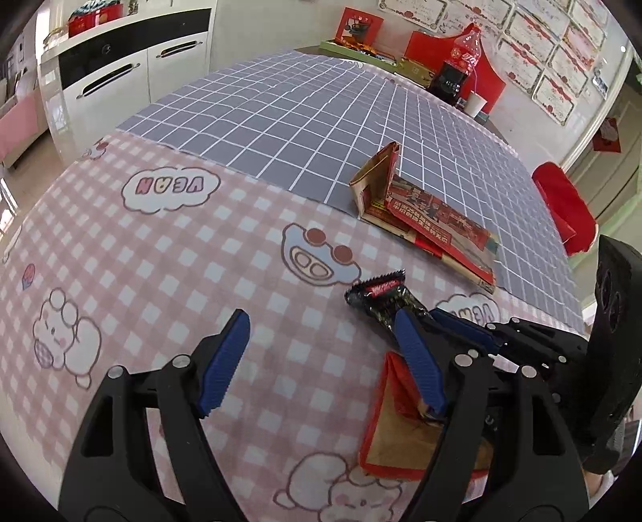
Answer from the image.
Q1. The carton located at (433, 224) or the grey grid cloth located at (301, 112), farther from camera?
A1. the grey grid cloth

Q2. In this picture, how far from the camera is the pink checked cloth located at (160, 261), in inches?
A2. 5.8 in

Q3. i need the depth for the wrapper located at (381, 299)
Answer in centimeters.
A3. 16.5 cm

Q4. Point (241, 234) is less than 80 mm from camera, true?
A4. no

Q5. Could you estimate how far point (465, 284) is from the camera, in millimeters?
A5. 212 mm

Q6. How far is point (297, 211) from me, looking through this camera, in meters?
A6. 0.206 m

